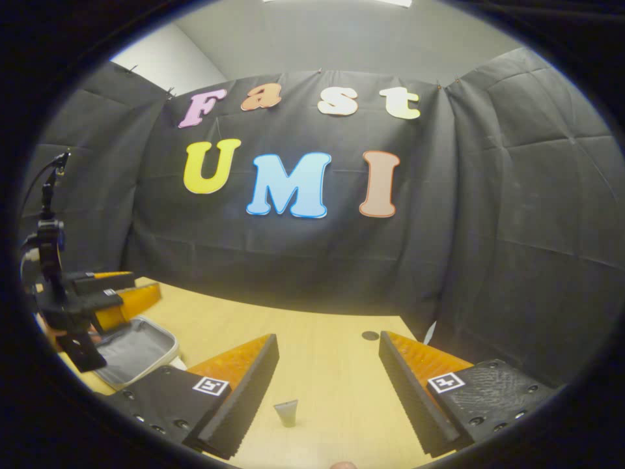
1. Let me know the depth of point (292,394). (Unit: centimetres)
Measured from the camera, point (292,394) is 29.9 centimetres away.
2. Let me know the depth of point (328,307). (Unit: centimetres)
Measured from the camera, point (328,307) is 81.3 centimetres away.
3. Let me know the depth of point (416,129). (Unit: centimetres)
Measured from the camera, point (416,129) is 74.9 centimetres away.
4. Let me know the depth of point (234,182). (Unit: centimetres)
Measured from the camera, point (234,182) is 84.8 centimetres away.
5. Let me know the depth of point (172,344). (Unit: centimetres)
Measured from the camera, point (172,344) is 32.5 centimetres away.
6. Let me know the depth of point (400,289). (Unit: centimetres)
Measured from the camera, point (400,289) is 77.2 centimetres away.
